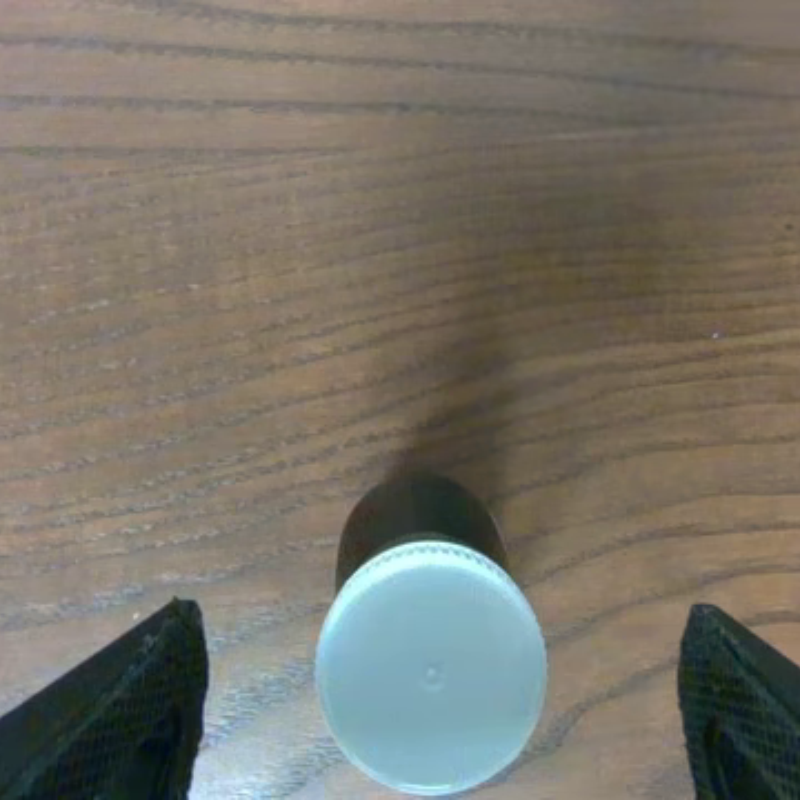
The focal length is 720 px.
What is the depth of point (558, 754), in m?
0.195
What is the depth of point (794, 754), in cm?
6.5
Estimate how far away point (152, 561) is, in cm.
20.0
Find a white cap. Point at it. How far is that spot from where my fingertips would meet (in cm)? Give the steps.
Where the fingertips would meet: pixel (440, 662), depth ≈ 9.5 cm
White cap: pixel (432, 652), depth ≈ 9.1 cm
Forward = object depth − fingertip depth = 9.1 − 9.5 = -0.4 cm
Right of the fingertips ≈ -0.1 cm
Down from the fingertips ≈ -0.3 cm
Distance = √(forward² + right² + down²) = √((-0.4)² + (-0.1)² + (-0.3)²) = 0.5 cm
